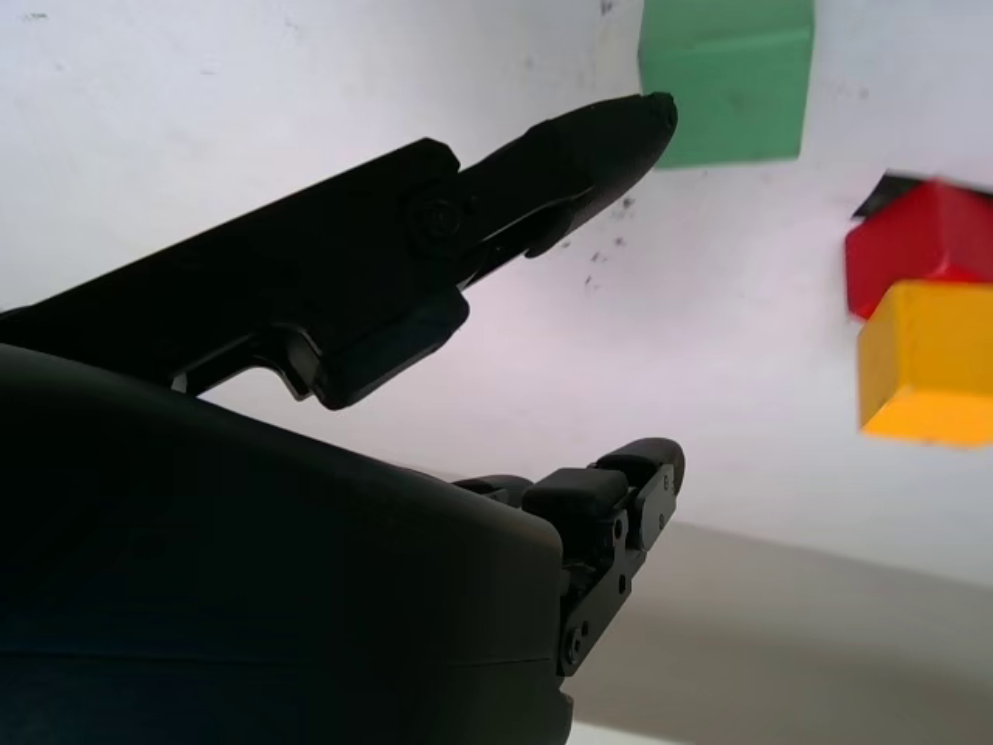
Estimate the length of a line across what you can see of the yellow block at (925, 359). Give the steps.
Physical size ~ 6.6 cm
Endpoints: (925, 281), (925, 441)
Size in pixels = 441 - 281 = 160 px
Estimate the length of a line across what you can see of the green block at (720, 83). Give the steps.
Physical size ~ 4.7 cm
Endpoints: (643, 83), (807, 83)
Size in pixels = 807 - 643 = 164 px
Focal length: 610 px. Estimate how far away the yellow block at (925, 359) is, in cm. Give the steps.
Depth = focal length * physical size / size in pixels = 610 * 6.6 / 160 = 25.2 cm
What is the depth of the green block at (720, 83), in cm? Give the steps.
Depth = focal length * physical size / size in pixels = 610 * 4.7 / 164 = 17.5 cm
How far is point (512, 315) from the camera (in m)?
0.42
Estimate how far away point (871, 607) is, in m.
1.02
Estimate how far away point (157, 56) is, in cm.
28.0
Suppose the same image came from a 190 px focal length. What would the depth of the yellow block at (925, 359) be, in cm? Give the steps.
Depth = focal length * physical size / size in pixels = 190 * 6.6 / 160 = 7.8 cm
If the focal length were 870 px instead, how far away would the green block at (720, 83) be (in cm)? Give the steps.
Depth = focal length * physical size / size in pixels = 870 * 4.7 / 164 = 24.9 cm
